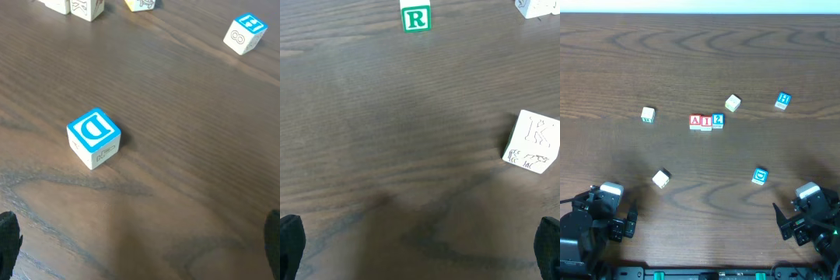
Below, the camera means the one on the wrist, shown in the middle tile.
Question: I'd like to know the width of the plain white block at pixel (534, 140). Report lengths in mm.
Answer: 32mm

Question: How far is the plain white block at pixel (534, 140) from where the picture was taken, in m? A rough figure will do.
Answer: 0.17m

